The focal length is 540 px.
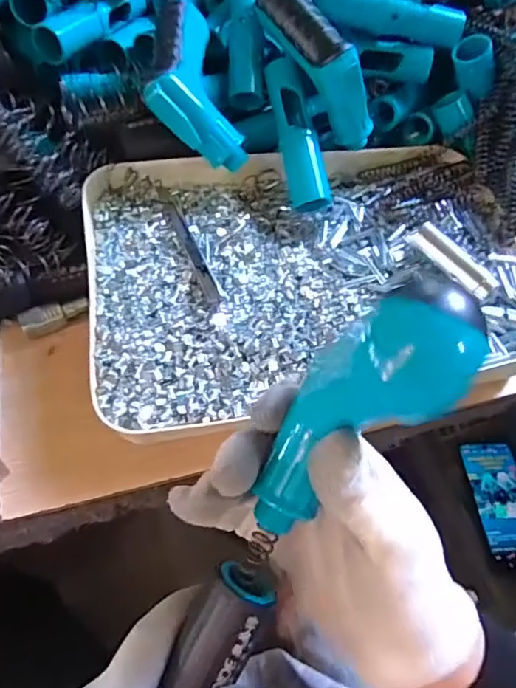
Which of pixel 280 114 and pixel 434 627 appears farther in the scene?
pixel 280 114

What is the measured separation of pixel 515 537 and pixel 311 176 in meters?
0.51

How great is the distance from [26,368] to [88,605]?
0.50 metres

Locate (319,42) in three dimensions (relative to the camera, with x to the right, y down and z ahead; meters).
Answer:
(0.046, -0.225, 0.401)

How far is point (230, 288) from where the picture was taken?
38.3 cm

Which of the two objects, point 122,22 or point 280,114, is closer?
point 280,114

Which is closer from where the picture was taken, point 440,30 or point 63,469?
point 63,469

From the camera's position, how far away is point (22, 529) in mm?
348

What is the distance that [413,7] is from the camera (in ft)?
1.39

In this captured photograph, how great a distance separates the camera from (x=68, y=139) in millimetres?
418

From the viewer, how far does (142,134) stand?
0.42 metres

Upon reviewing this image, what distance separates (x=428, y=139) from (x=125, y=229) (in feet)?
0.91

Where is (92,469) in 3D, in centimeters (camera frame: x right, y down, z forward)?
(-11.2, 8.5, 36.7)

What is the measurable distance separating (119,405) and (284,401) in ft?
0.44

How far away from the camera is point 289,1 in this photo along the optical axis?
415mm

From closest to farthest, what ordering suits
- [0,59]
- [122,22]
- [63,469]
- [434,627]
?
[434,627] → [63,469] → [0,59] → [122,22]

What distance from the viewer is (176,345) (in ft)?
1.17

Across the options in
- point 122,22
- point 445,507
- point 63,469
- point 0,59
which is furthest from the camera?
point 445,507

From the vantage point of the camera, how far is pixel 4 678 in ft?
2.17

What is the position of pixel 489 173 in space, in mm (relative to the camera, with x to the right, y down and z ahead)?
(192, -142, 447)

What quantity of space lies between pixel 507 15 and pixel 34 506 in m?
0.52

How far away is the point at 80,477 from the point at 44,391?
7.7 centimetres

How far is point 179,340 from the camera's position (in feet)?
1.18
